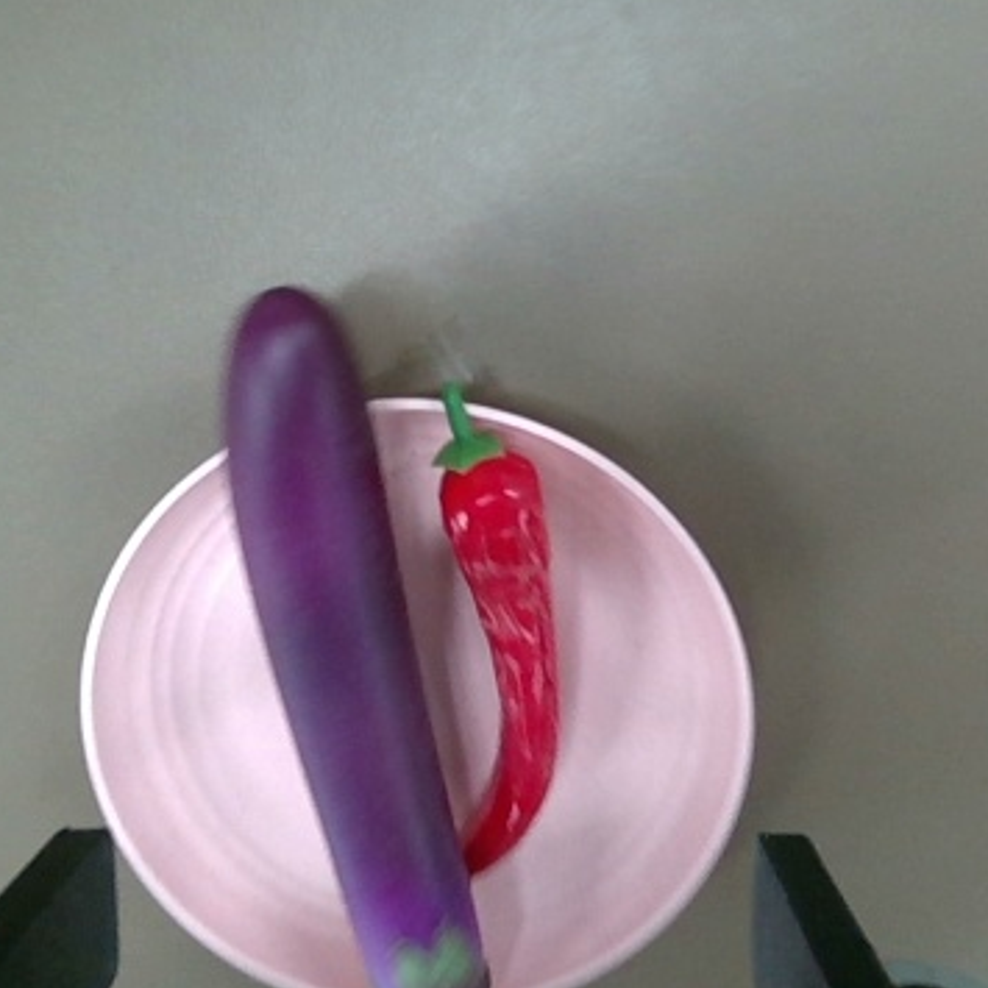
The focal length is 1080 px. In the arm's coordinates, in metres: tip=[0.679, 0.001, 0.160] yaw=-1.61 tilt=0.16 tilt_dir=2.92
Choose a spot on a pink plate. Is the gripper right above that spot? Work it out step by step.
Pink plate: at (198, 783)
Spot straight below the gripper: (481, 568)
Offset right in the image ≈ -0.089 m
Offset up in the image ≈ -0.076 m
Image right, in the arm's axes = (cos(yaw), sin(yaw)) = (cos(-1.61), sin(-1.61)) = (-0.039, -0.999)
Image up, in the arm's axes = (-sin(yaw), cos(yaw)) = (0.999, -0.039)
Move = offset right · image right + offset up · image up = -0.089 · (-0.039, -0.999) + (-0.076) · (0.999, -0.039) = (-0.072, 0.092) m
Goal = tip + move = (0.679, 0.001) + (-0.072, 0.092) = (0.607, 0.093) m
Length of the move = √((-0.072)² + 0.092²) = 0.117 m
Lined up (within 0.02 m)? 0.117 ≥ 0.02, so no
